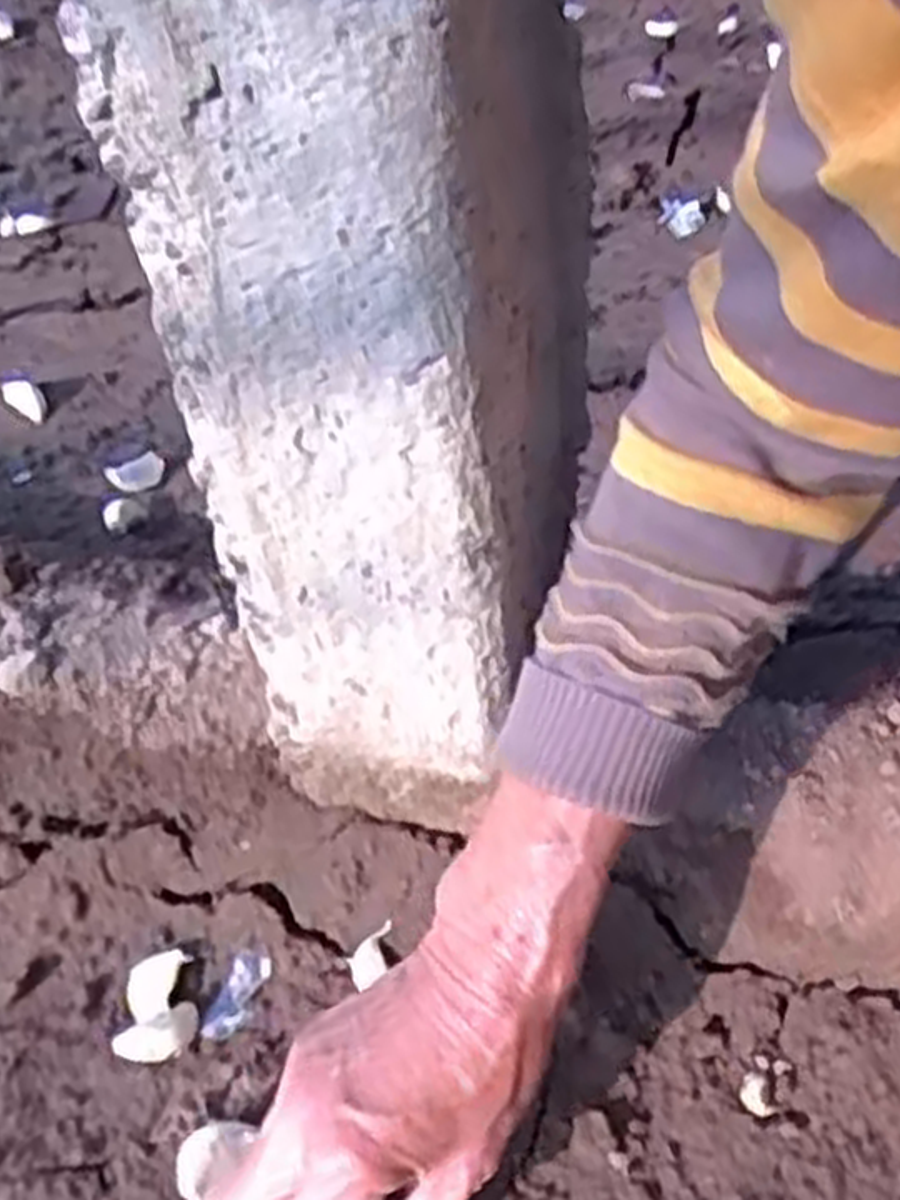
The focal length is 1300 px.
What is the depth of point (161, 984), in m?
0.55
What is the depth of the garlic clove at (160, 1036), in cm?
53.5
